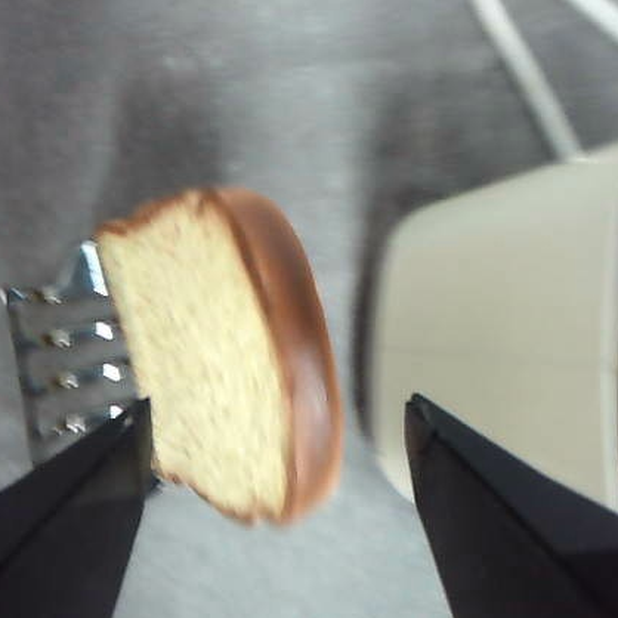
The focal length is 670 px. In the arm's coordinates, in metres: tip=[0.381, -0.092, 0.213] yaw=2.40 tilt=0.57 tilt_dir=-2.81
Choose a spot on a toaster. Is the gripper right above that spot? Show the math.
Toaster: at (537, 358)
Going straight down, the gripper lands at: (199, 416)
Gap right in the picture: about 0.098 m
Gap up in the picture: about 0.018 m
Picture right, in the arm's axes = (cos(yaw), sin(yaw)) = (cos(2.40), sin(2.40)) = (-0.737, 0.675)
Picture up, in the arm's axes = (-sin(yaw), cos(yaw)) = (-0.675, -0.737)
Move = gap right * picture right + gap up * picture up = 0.098 * (-0.737, 0.675) + 0.018 * (-0.675, -0.737) = (-0.084, 0.053) m
Goal = tip + move = (0.381, -0.092) + (-0.084, 0.053) = (0.297, -0.039) m
Length of the move = sqrt((-0.084)^2 + 0.053^2) = 0.099 m
Lined up (within 0.02 m)? 0.099 >= 0.02, so no
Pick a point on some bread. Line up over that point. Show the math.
Bread: at (225, 358)
Going straight down, the gripper lands at: (199, 416)
Gap right in the picture: about 0.004 m
Gap up in the picture: about 0.018 m
Picture right, in the arm's axes = (cos(yaw), sin(yaw)) = (cos(2.40), sin(2.40)) = (-0.737, 0.675)
Picture up, in the arm's axes = (-sin(yaw), cos(yaw)) = (-0.675, -0.737)
Move = gap right * picture right + gap up * picture up = 0.004 * (-0.737, 0.675) + 0.018 * (-0.675, -0.737) = (-0.015, -0.011) m
Goal = tip + move = (0.381, -0.092) + (-0.015, -0.011) = (0.366, -0.103) m
Length of the move = sqrt((-0.015)^2 + (-0.011)^2) = 0.019 m
Lined up already (within 0.02 m)? 0.019 < 0.02, so yes
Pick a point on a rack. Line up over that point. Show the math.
Rack: at (64, 364)
Going straight down, the gripper lands at: (199, 416)
Gap right in the picture: about -0.042 m
Gap up in the picture: about 0.018 m
Picture right, in the arm's axes = (cos(yaw), sin(yaw)) = (cos(2.40), sin(2.40)) = (-0.737, 0.675)
Picture up, in the arm's axes = (-sin(yaw), cos(yaw)) = (-0.675, -0.737)
Move = gap right * picture right + gap up * picture up = -0.042 * (-0.737, 0.675) + 0.018 * (-0.675, -0.737) = (0.019, -0.042) m
Goal = tip + move = (0.381, -0.092) + (0.019, -0.042) = (0.400, -0.134) m
Length of the move = sqrt(0.019^2 + (-0.042)^2) = 0.046 m
Lined up already (within 0.02 m)? 0.046 >= 0.02, so no
